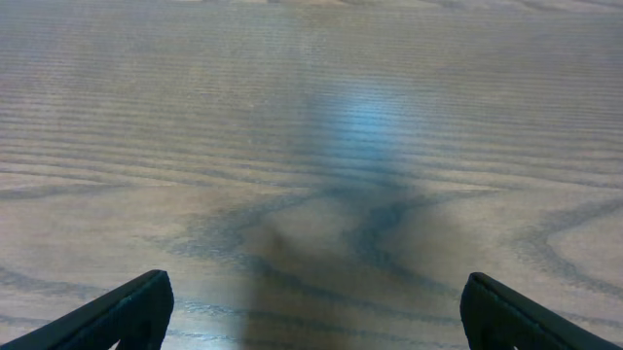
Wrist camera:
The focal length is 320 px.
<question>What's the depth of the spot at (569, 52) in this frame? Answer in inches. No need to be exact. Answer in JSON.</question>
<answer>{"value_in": 11}</answer>
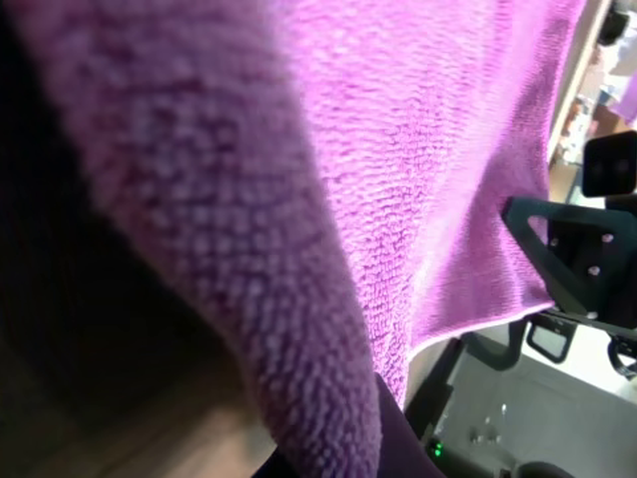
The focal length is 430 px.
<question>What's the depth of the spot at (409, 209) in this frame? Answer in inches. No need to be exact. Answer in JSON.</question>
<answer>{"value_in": 6}</answer>
